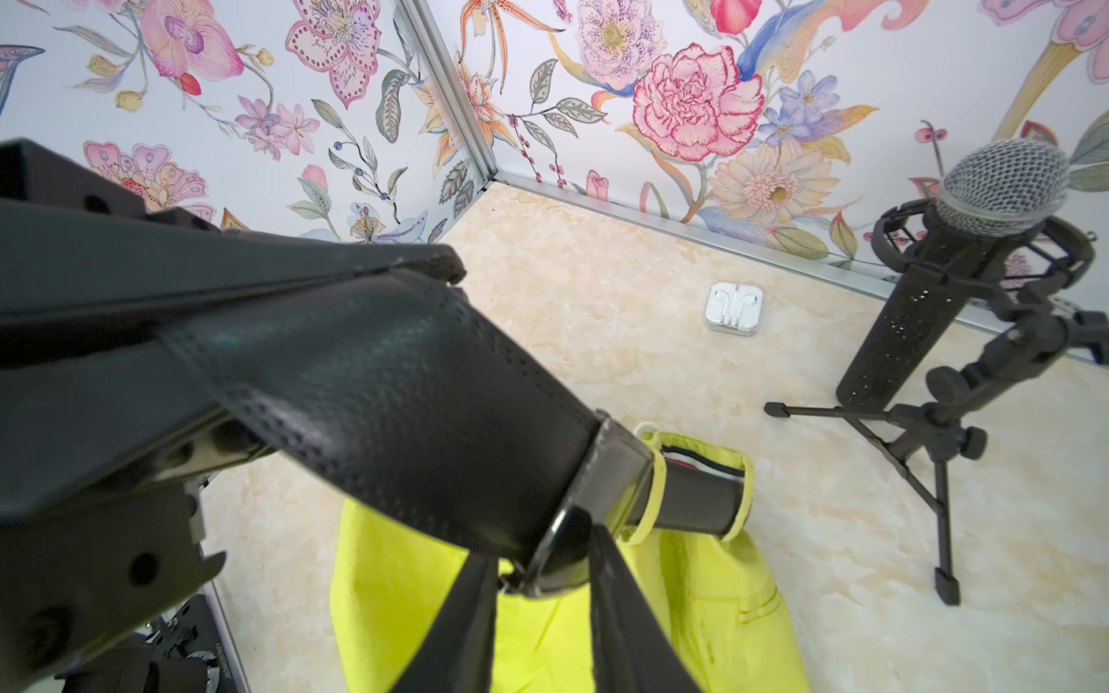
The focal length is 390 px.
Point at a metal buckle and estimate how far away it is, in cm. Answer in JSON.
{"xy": [606, 487], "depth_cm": 8.5}
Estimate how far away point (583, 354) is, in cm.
50.2
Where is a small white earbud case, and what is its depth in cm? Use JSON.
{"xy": [733, 309], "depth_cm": 45.4}
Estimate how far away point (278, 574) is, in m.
0.468
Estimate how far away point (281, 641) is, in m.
0.427
